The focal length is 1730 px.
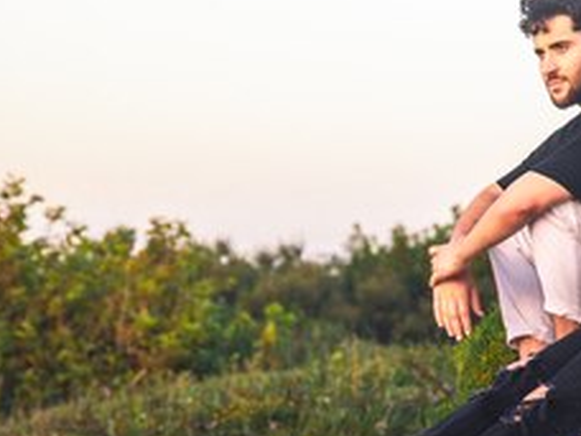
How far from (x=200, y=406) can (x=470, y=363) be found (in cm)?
346

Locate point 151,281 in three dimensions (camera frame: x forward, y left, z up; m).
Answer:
(15.02, 1.20, -0.55)

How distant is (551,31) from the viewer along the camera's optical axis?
688cm

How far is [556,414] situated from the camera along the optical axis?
18.5ft

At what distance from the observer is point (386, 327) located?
1823 cm

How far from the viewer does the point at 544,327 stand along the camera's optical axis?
677 centimetres

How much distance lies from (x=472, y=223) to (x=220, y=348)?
899cm

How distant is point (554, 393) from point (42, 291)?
10.0 metres

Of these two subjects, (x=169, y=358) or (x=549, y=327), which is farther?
(x=169, y=358)

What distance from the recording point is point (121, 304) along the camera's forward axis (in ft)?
49.8

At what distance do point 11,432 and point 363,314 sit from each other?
688 centimetres

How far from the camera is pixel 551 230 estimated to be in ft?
21.4

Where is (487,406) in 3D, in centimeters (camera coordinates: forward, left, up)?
(586, -67, -64)

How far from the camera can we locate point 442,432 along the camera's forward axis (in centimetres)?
581

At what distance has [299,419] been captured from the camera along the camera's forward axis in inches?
433

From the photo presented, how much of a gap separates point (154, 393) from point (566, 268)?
6.32m

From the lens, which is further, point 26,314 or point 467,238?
point 26,314

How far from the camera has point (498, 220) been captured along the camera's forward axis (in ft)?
21.7

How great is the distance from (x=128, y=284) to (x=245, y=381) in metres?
3.05

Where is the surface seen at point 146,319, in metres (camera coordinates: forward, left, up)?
(14.53, 1.21, -0.85)

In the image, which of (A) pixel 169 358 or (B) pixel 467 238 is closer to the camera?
(B) pixel 467 238
